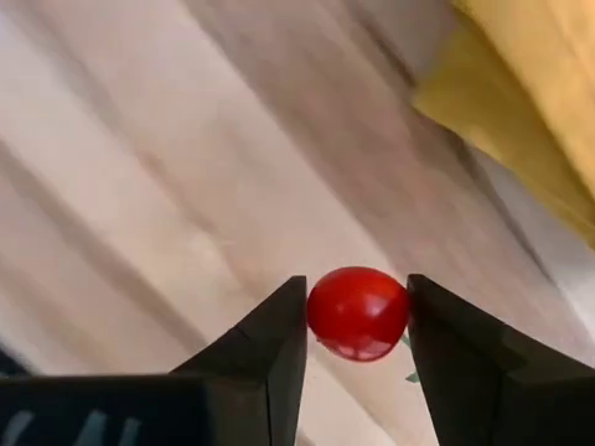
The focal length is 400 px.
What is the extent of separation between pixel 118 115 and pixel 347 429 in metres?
0.17

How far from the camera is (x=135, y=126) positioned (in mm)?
142

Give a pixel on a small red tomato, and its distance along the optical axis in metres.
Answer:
(356, 314), 0.095 metres

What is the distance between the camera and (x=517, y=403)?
53mm

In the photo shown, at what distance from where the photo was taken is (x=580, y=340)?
0.15m

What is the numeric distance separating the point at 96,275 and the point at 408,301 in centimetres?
13.7

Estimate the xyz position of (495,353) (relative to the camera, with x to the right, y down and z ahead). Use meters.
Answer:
(0.032, 0.021, 0.062)

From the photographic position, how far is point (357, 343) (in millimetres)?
97

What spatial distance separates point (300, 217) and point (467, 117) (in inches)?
2.54

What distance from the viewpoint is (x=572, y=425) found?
43 millimetres

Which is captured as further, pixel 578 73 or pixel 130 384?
pixel 578 73

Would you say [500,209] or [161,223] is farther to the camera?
[161,223]

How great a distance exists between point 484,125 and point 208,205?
0.10 m

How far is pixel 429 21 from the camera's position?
0.11 meters

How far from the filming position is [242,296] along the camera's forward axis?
166mm

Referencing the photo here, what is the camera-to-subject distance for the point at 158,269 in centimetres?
16.7

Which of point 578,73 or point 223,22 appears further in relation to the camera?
point 223,22

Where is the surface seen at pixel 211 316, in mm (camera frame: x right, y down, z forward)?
(-36, 40, 173)
